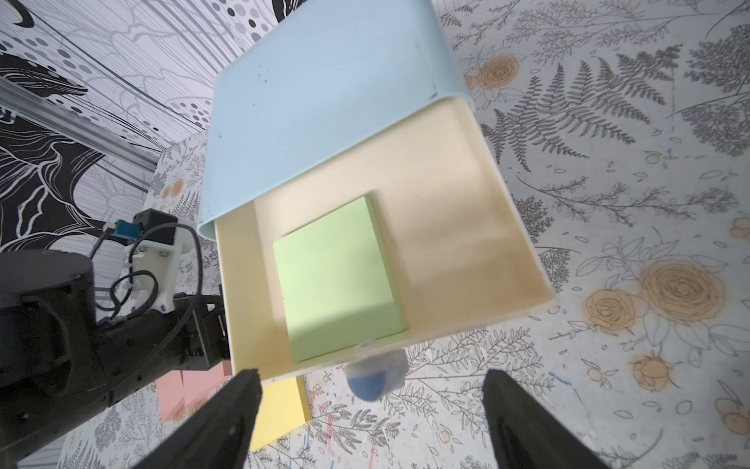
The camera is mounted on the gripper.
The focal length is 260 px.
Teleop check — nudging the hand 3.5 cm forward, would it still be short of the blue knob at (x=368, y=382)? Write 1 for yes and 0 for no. 0
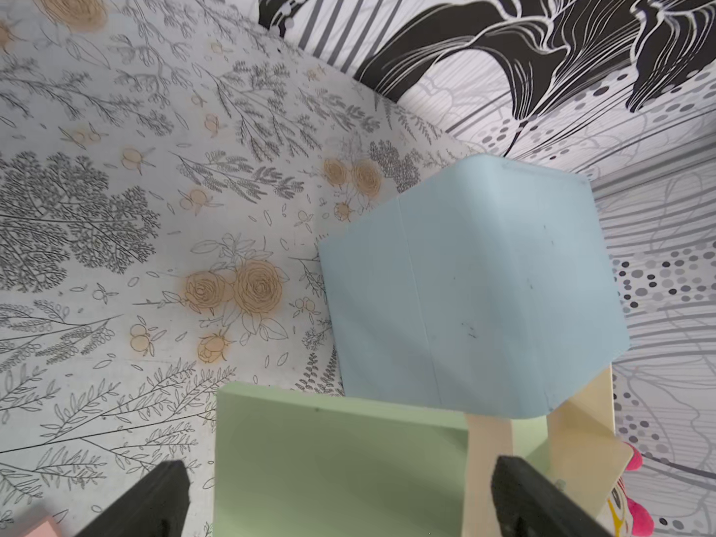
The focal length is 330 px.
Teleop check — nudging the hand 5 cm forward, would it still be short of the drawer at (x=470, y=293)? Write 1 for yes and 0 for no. 1
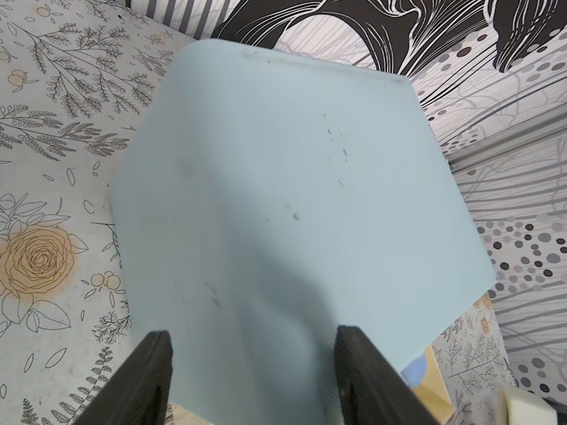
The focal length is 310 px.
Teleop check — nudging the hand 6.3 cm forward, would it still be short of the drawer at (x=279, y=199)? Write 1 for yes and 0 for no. 0
